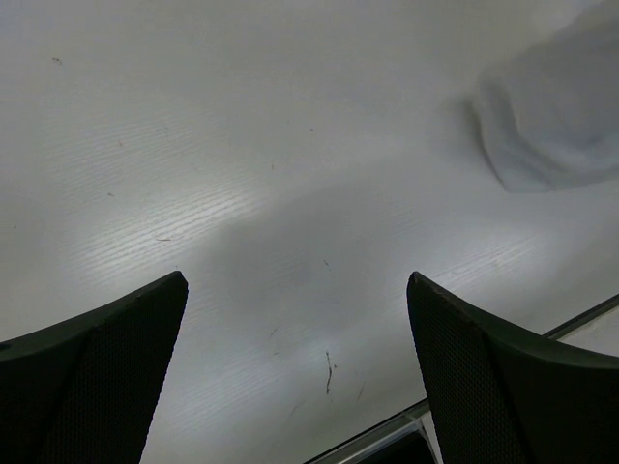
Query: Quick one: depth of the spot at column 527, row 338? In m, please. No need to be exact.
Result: 0.08
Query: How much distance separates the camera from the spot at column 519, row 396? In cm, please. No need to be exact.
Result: 7
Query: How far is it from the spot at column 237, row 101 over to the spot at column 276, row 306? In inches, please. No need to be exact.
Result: 7
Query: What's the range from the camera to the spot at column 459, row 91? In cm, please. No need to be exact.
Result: 38
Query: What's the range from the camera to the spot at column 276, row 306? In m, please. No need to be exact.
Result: 0.35
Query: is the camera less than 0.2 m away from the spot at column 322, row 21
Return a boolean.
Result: false
